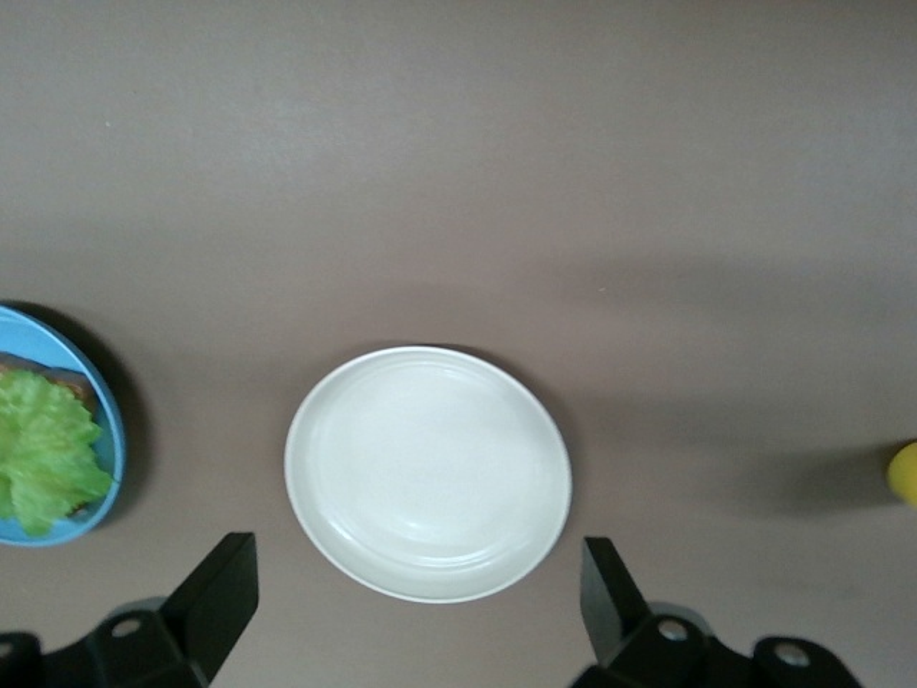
remaining stroke from fingertips to the lettuce at pixel (52, 476): 9 in
finger-to-blue plate at pixel (26, 337) gap: 16 in
the lettuce at pixel (52, 476) L/R of the gripper: left
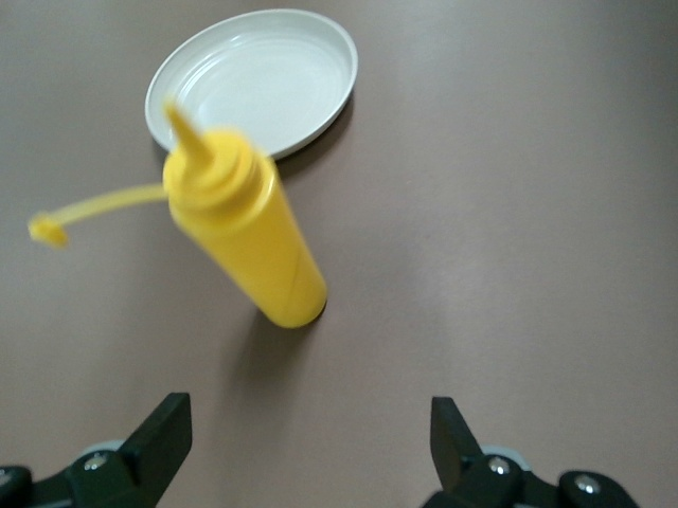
remaining stroke from fingertips to the plate at pixel (269, 74): 10 in
finger-to-yellow squeeze bottle at pixel (225, 191) gap: 4 in
the plate at pixel (269, 74) L/R of the gripper: left
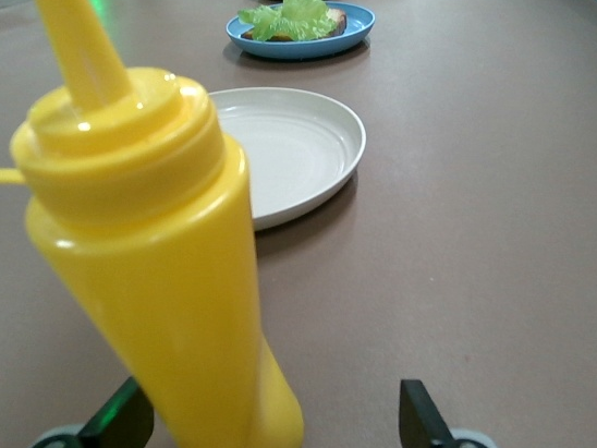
remaining stroke from fingertips to the plate at pixel (301, 138): 8 in
finger-to-yellow squeeze bottle at pixel (138, 215) gap: 5 in
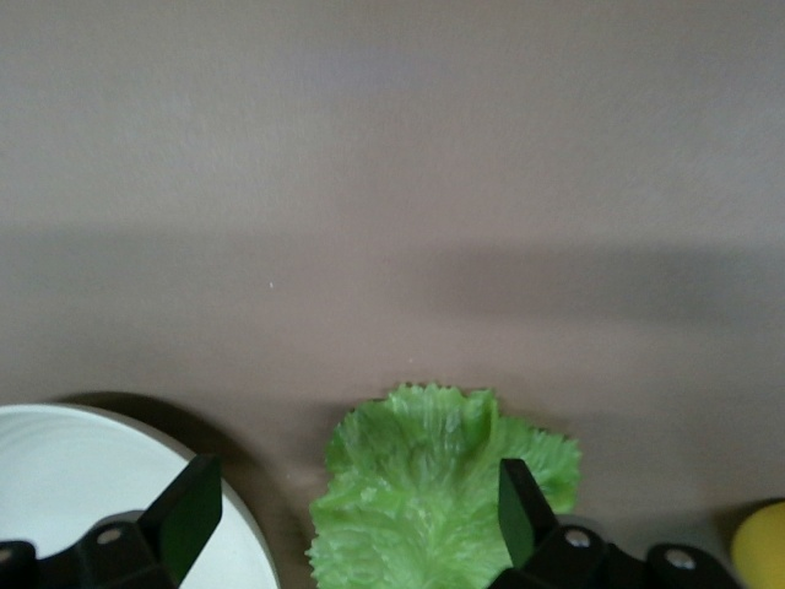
finger-to-plate at pixel (77, 465) gap: 6 in
